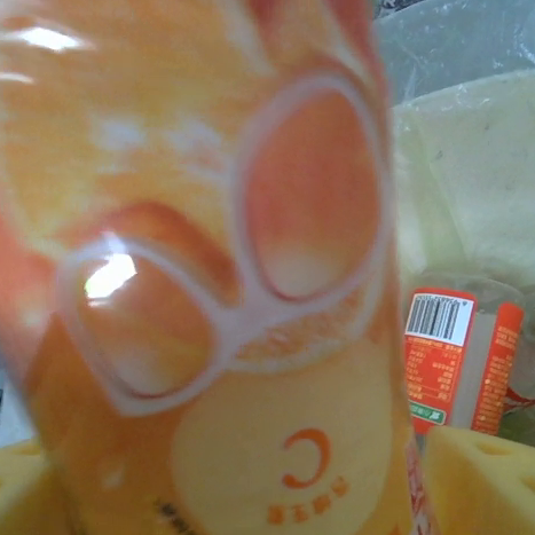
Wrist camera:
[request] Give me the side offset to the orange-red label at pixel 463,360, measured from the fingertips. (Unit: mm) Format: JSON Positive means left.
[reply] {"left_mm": -102}
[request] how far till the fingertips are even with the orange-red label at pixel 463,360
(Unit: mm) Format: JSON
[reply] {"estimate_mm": 116}
